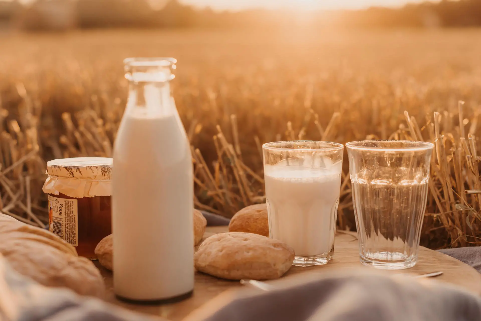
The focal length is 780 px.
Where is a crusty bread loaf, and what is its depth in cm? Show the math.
Pixel: (108, 242)
Opposite edges: (96, 255), (206, 224)
Size in the image = sqrt((206 - 96)^2 + (255 - 224)^2) = 114 px
Physical size: about 11.9 cm
Depth = focal length * physical size / size in the image = 780 * 11.9 / 114 = 81.4 cm
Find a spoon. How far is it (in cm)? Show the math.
Pixel: (269, 287)
Opposite edges: (242, 284), (441, 274)
Size in the image = sqrt((441 - 242)^2 + (284 - 274)^2) = 199 px
Physical size: about 18.6 cm
Depth = focal length * physical size / size in the image = 780 * 18.6 / 199 = 72.9 cm
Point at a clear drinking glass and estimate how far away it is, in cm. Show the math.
Pixel: (389, 199)
Opposite edges: (389, 140), (389, 268)
Size in the image = 268 - 140 = 128 px
Physical size: about 13.2 cm
Depth = focal length * physical size / size in the image = 780 * 13.2 / 128 = 80.4 cm
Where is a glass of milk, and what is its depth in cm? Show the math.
Pixel: (303, 196)
Opposite edges: (298, 140), (309, 265)
Size in the image = sqrt((309 - 298)^2 + (265 - 140)^2) = 125 px
Physical size: about 13.3 cm
Depth = focal length * physical size / size in the image = 780 * 13.3 / 125 = 83.0 cm
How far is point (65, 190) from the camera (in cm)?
83.6
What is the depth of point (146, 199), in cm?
69.6
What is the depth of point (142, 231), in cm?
70.2
